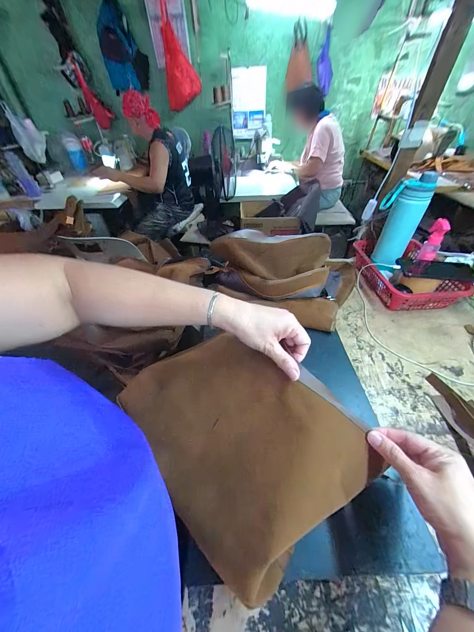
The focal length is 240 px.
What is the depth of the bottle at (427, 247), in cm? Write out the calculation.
Edge pixels: (446, 219), (413, 275)
True size ≈ 17.2 cm
Size in the image = √((446 − 413)² + (275 − 219)²) = 65 px
Distance from the camera = focal length × true size / size in the image = 240 × 17.2 / 65 = 63.5 cm
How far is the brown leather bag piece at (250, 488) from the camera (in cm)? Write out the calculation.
Edge pixels: (153, 364), (315, 526)
True size ≈ 31.2 cm
Size in the image = √((315 − 153)² + (526 − 364)²) = 229 px
Distance from the camera = focal length × true size / size in the image = 240 × 31.2 / 229 = 32.7 cm
